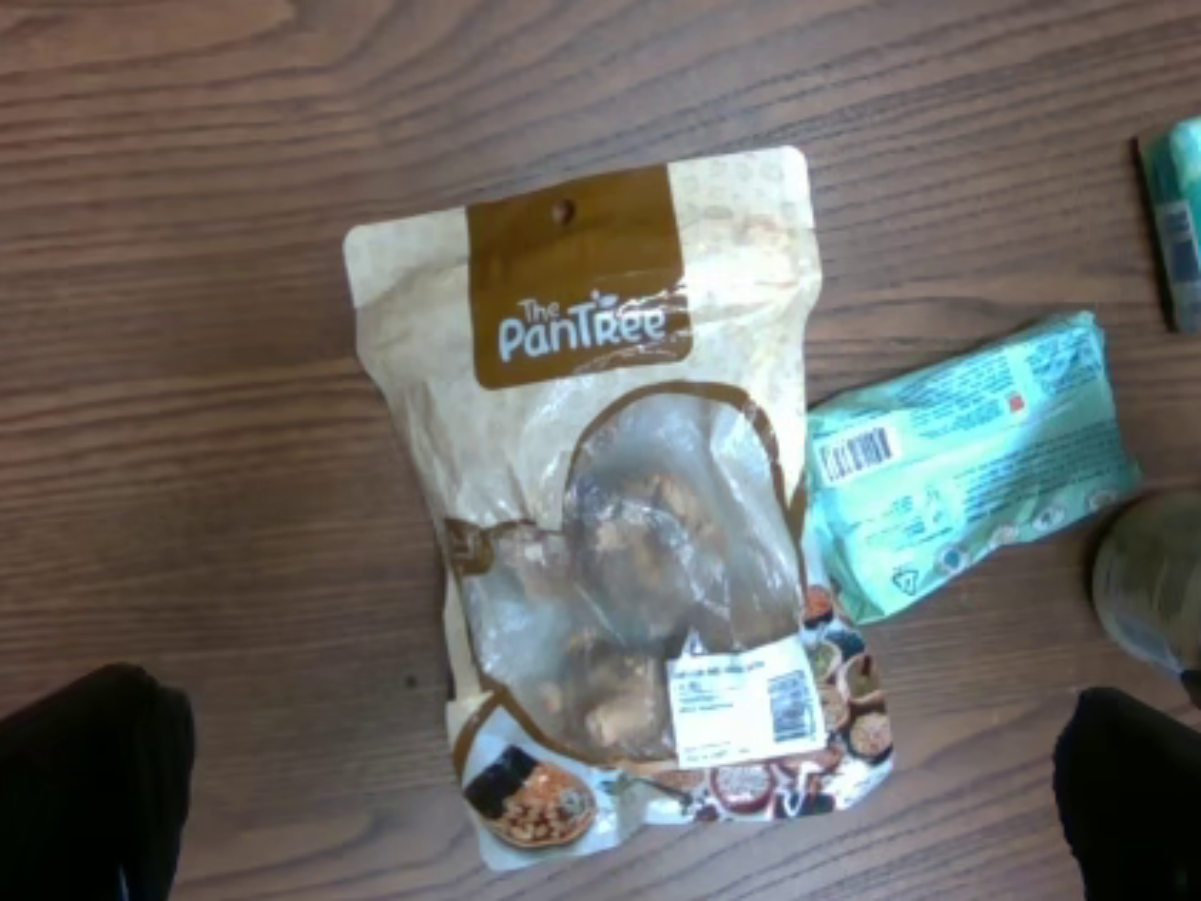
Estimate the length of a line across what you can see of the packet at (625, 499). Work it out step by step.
Real size: about 21.4 cm
Opposite edges: (569, 184), (683, 821)
Size in the image = sqrt((683 - 569)^2 + (821 - 184)^2) = 647 px
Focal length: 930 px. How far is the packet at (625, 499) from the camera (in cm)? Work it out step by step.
Depth = focal length * real size / size in the image = 930 * 21.4 / 647 = 30.8 cm
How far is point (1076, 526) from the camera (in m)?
0.352
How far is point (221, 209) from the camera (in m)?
0.310
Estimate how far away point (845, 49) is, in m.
0.329
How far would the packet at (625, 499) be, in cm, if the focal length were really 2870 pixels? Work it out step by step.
Depth = focal length * real size / size in the image = 2870 * 21.4 / 647 = 94.9 cm
